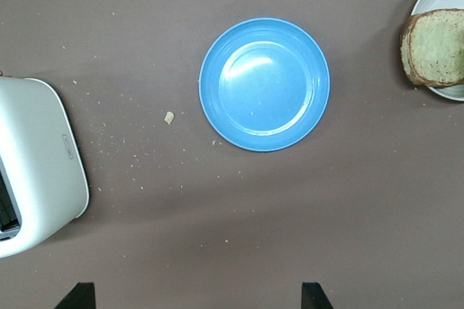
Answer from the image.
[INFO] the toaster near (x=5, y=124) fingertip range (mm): 351
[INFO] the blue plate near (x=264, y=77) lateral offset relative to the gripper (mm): right: 75
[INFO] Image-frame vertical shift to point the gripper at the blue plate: up
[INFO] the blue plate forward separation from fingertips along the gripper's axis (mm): 389
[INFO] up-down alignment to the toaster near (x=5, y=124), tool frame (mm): up: 79
